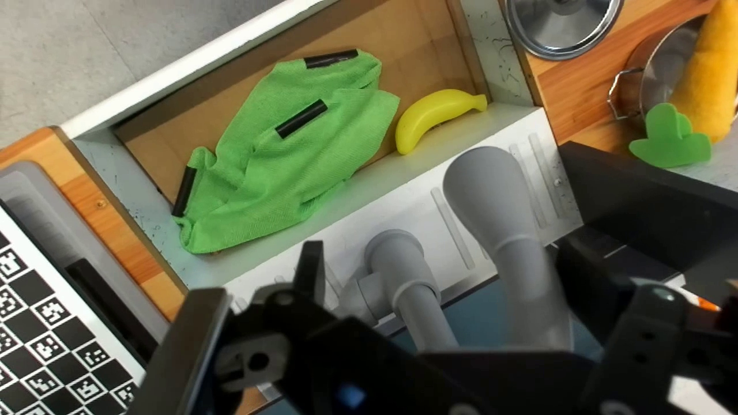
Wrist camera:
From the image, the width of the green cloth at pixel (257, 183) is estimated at 11.0 centimeters.
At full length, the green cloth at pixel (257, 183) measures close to 24.1 centimeters.
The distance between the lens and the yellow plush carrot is 30.2 centimeters.
